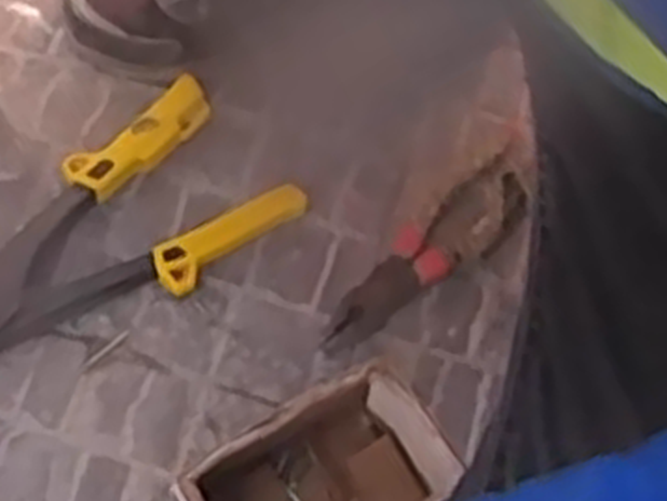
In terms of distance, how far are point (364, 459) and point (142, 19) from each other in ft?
1.007

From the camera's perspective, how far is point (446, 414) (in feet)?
2.418

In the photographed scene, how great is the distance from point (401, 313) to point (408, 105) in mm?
160

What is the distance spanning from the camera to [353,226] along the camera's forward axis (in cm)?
78.7

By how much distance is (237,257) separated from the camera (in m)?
0.765

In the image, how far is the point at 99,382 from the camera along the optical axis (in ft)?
2.346

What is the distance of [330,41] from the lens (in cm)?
80.8

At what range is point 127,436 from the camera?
0.704 meters

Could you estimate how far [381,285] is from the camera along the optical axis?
750 mm

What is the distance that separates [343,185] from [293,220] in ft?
0.146

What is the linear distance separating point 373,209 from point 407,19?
0.448 feet

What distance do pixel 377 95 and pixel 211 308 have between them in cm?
19.7

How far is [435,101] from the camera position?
2.744 ft

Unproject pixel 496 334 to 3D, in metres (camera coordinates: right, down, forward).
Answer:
(0.099, 0.050, 0.761)

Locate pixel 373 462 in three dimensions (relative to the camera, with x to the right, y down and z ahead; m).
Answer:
(0.022, 0.120, 0.706)

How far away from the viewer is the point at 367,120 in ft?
2.711

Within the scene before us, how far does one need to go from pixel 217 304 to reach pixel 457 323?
0.149m

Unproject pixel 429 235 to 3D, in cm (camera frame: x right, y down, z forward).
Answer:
(6.0, -1.0, 76.8)
